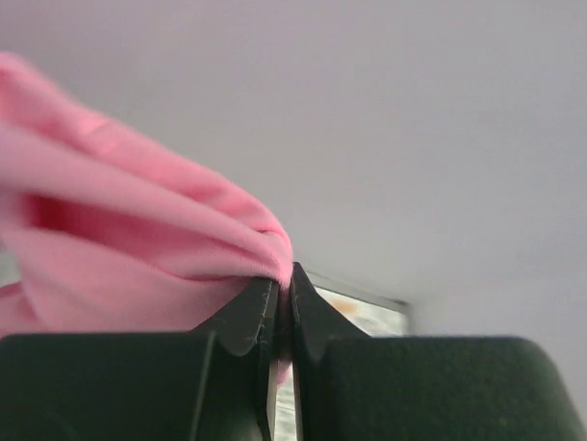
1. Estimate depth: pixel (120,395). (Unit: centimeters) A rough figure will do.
3
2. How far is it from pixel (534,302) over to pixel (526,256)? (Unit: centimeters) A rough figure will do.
16
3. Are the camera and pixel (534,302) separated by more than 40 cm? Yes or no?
Yes.
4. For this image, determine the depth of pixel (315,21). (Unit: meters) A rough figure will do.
0.29
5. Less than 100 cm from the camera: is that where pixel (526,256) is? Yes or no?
Yes.
